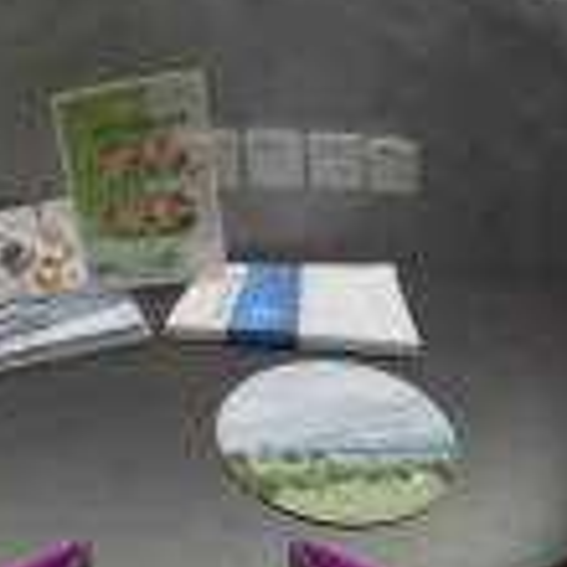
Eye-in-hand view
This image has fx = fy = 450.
### Less than 300 millimetres from the camera: is that where the green printed card is? Not visible? Then just say "None".
No.

### What is the distance between the spot at 435,265 and the spot at 38,322, measured point to point?
692 millimetres.

### At which pixel can you see a dark grey table, and how far away, in millimetres? Not visible? Then just say "None".
121,497, 286 millimetres

